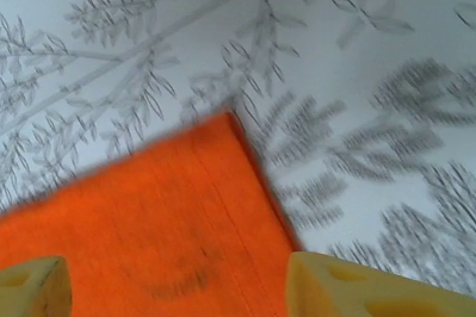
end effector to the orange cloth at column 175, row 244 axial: 4 centimetres
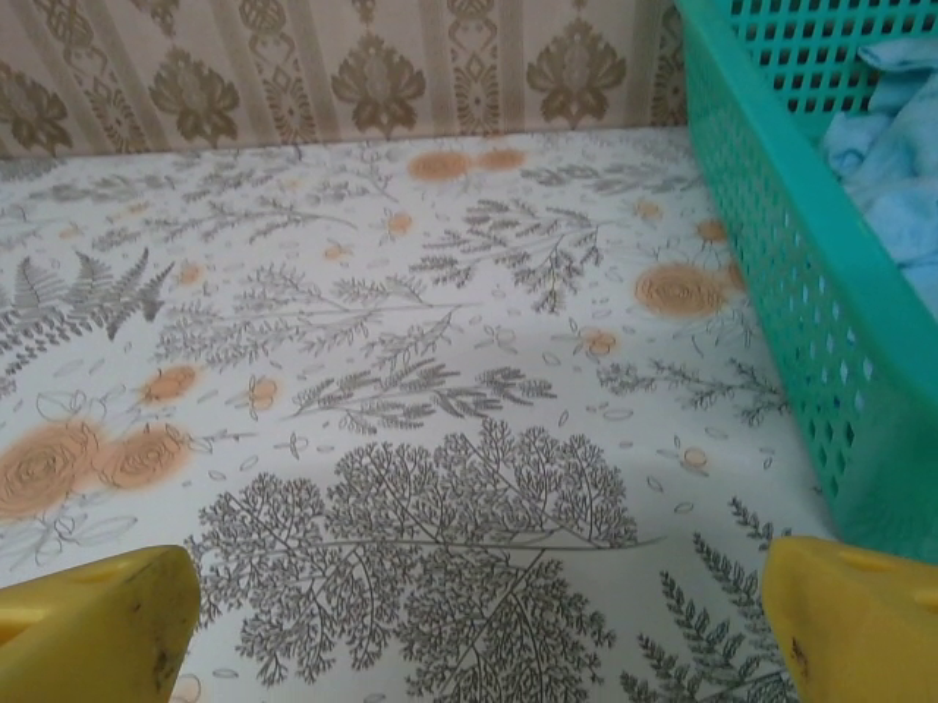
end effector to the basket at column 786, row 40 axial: 30 centimetres
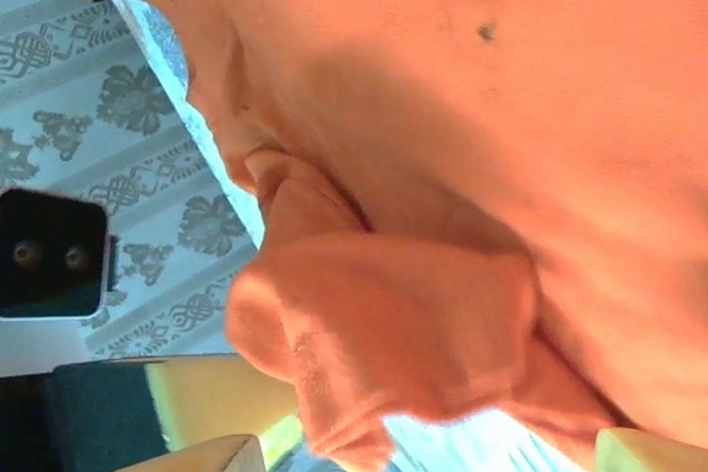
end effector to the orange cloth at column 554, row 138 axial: 3 centimetres
